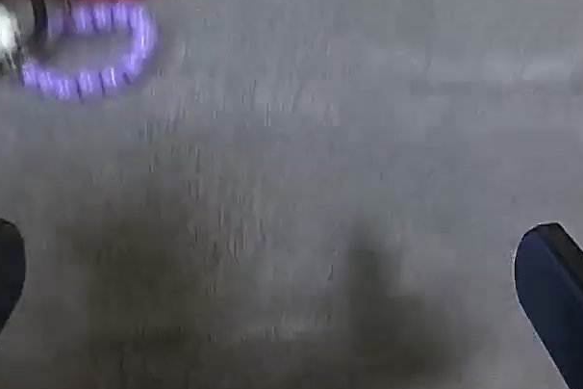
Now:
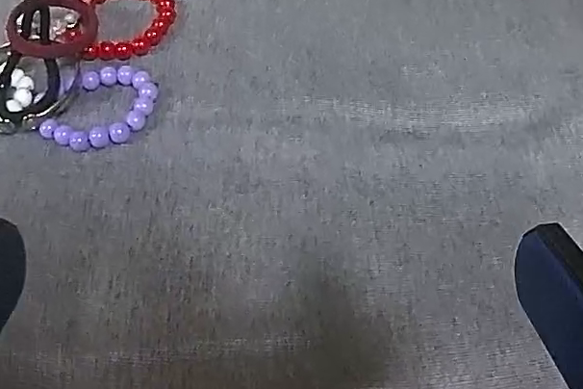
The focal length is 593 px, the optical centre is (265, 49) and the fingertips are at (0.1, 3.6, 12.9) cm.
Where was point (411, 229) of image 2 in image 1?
[450, 194]
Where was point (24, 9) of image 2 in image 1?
out of view
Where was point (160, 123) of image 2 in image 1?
[161, 70]
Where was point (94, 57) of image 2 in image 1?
out of view
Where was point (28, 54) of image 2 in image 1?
out of view
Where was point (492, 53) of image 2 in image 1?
[529, 4]
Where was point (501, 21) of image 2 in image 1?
out of view
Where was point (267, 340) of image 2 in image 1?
[286, 324]
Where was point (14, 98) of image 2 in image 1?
out of view
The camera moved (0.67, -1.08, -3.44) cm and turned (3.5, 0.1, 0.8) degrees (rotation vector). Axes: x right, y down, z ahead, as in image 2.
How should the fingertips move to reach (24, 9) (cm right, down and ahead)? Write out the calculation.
Match in image 1: out of view, so can't triangulate
Depth by eye ≈ 29.3 cm
Right of the camera ≈ -12.7 cm
Down from the camera ≈ -2.1 cm
Offset = (right, down, depth) − fingertips = (-12.7, -2.1, 29.3) − (0.1, 3.6, 12.9) = (-12.8, -5.7, 16.4) cm
Between the fingers? no
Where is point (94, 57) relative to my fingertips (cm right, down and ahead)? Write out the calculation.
Match in image 1: out of view, so can't triangulate
Depth by eye ≈ 30.3 cm
Right of the camera ≈ -9.0 cm
Down from the camera ≈ 0.4 cm
Offset = (right, down, depth) − fingertips = (-9.0, 0.4, 30.3) − (0.1, 3.6, 12.9) = (-9.1, -3.2, 17.4) cm
Between the fingers? no
